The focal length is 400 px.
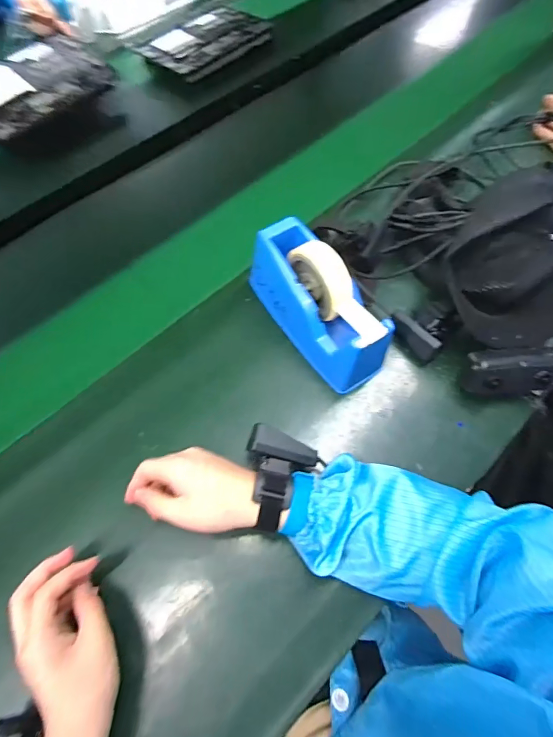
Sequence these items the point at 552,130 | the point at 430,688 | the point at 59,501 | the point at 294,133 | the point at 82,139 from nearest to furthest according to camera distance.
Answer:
the point at 430,688 → the point at 59,501 → the point at 552,130 → the point at 82,139 → the point at 294,133

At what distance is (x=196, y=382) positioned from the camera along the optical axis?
488mm

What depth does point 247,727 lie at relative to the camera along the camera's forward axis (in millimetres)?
354

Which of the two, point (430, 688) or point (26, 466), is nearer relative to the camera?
point (430, 688)

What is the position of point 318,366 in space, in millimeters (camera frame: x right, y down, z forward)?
(50, -2, 479)

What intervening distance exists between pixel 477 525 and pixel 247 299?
1.209 ft

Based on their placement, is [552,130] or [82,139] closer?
[552,130]

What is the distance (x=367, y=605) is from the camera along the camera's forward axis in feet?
1.263

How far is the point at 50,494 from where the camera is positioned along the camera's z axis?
0.441m

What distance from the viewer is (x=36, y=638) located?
0.312m

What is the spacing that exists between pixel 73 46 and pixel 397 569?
3.279ft

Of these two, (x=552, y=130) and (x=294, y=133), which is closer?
(x=552, y=130)

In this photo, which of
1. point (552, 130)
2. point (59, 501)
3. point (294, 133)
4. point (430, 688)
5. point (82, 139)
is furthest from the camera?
point (294, 133)

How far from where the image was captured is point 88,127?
0.842 meters

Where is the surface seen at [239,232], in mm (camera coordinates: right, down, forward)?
(-59, -214, 633)

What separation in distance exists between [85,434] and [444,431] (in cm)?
41.3

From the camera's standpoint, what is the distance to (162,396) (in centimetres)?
47.2

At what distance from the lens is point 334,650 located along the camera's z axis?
0.370 metres

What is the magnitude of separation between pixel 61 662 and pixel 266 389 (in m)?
0.316

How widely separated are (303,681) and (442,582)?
15.7 centimetres

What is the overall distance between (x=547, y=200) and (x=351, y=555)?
0.418 m

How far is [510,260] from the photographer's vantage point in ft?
1.508

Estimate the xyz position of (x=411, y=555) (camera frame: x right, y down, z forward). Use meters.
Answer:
(0.116, 0.160, 0.344)
